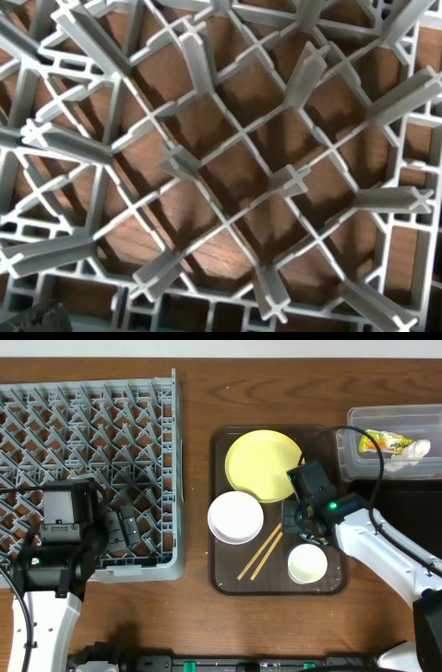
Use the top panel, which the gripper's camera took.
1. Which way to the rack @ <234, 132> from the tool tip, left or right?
left
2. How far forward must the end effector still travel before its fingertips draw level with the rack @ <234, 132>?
approx. 0.177 metres
